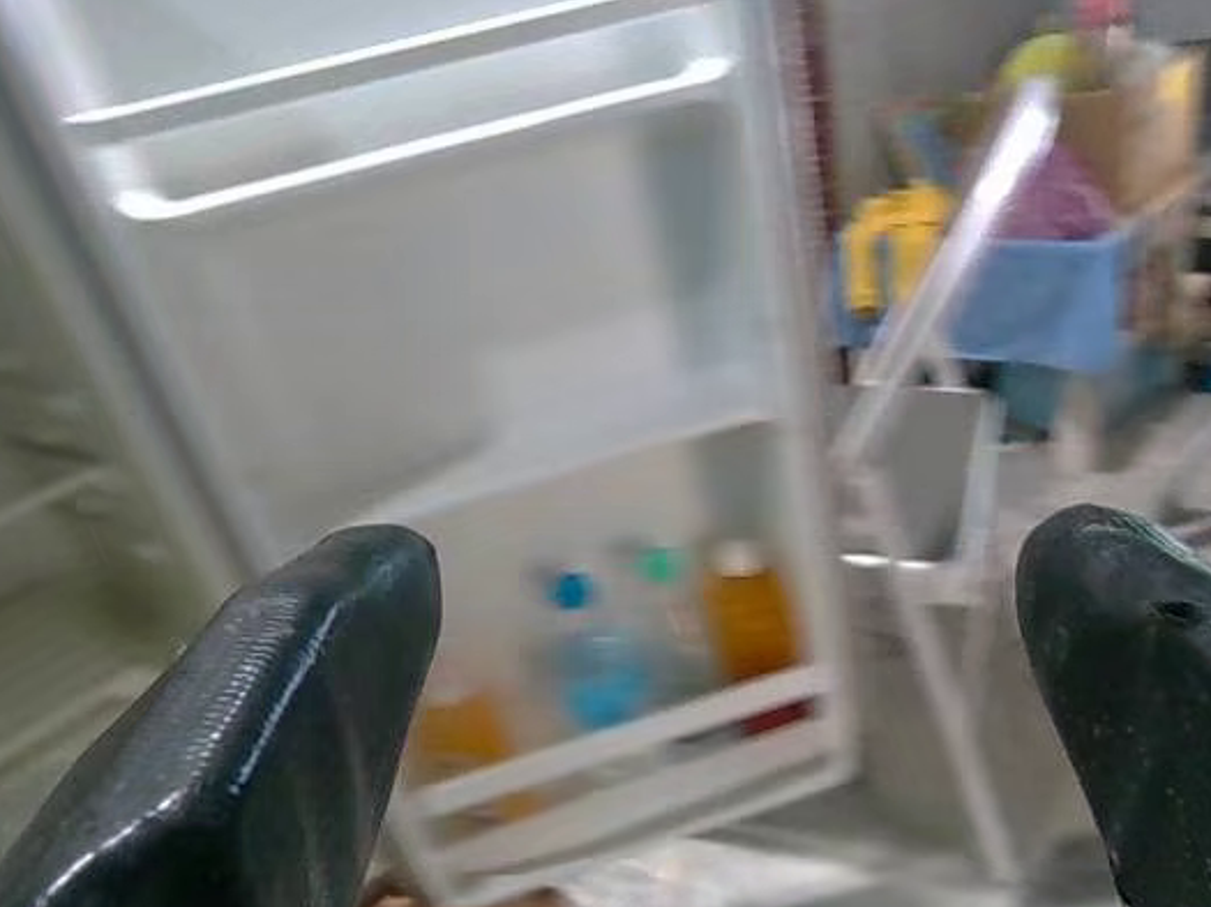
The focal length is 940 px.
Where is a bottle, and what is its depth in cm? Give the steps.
Pixel: (603, 681)
Opposite edges: (552, 655), (636, 641)
Size in the image = sqrt((636 - 552)^2 + (655 - 641)^2) = 85 px
Actual size ≈ 6.2 cm
Depth = focal length * actual size / size in the image = 940 * 6.2 / 85 = 68.6 cm
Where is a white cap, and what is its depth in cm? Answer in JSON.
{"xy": [736, 555], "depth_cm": 68.7}
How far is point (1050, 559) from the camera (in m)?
0.09
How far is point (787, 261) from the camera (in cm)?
56.4
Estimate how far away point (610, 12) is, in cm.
47.3
